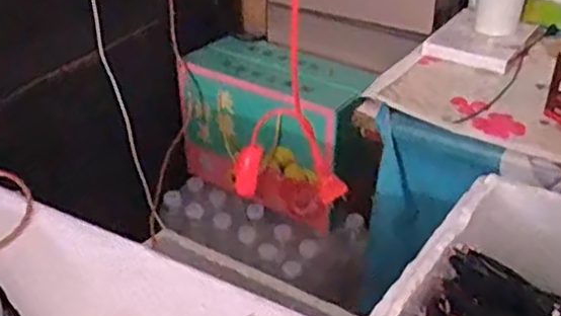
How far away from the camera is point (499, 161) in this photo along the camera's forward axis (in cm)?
83.8

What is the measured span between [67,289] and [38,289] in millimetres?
26

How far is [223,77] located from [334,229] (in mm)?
321

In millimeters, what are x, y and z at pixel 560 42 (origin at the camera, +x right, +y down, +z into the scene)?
(437, -181, 1087)

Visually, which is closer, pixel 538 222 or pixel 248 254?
pixel 538 222

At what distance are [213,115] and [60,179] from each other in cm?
29.6

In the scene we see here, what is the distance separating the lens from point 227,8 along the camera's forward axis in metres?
1.223

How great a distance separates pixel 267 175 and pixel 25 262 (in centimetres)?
56.2

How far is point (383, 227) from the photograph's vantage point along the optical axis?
0.974 m

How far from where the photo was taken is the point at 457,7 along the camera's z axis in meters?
1.134

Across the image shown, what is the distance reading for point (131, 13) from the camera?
114.8 centimetres

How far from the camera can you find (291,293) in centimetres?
107.5

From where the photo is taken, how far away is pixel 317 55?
1181mm

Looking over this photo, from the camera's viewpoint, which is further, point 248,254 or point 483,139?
point 248,254

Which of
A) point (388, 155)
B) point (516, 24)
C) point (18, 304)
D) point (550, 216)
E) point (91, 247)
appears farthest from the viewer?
point (516, 24)

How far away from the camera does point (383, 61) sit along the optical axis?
3.795ft

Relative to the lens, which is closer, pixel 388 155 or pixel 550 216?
pixel 550 216

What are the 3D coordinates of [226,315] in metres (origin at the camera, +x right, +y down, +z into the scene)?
(-0.049, 0.142, 0.620)

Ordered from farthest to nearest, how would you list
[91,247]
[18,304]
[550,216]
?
[550,216] > [91,247] > [18,304]

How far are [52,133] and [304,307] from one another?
1.501ft

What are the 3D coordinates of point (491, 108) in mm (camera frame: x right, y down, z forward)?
(281, -65, 925)

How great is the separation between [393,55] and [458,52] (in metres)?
0.132

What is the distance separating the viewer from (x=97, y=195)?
1074 mm
